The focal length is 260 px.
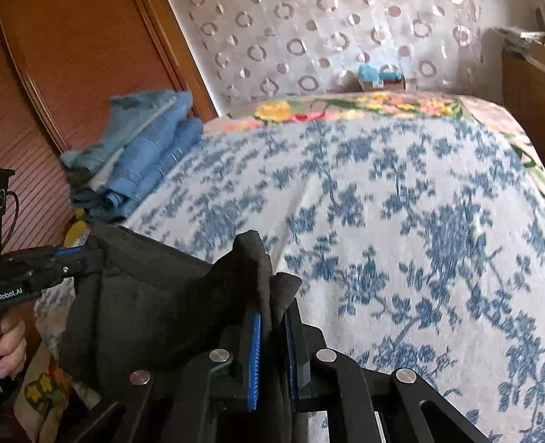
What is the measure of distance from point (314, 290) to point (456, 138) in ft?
0.994

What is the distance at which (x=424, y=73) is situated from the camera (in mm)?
1441

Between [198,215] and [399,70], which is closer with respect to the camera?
[198,215]

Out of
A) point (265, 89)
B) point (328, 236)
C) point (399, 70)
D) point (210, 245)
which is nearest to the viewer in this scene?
point (328, 236)

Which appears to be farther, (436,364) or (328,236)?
(328,236)

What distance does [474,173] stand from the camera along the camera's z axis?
0.802 ft

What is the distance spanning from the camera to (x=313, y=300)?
202mm

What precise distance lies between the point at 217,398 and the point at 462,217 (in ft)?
0.832

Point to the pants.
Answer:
(148, 291)

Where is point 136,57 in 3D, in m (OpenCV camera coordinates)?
(-0.578, -0.720, 0.884)

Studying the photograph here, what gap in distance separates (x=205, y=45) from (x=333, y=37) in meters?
0.993

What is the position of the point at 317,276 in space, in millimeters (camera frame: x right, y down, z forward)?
(38, 45, 218)

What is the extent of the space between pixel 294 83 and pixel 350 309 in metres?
2.018

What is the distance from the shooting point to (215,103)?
2.189 m

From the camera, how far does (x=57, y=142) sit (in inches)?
25.25

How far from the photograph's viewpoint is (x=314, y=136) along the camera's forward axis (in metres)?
0.404

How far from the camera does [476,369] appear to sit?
117 millimetres

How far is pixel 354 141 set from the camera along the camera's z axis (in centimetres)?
35.9
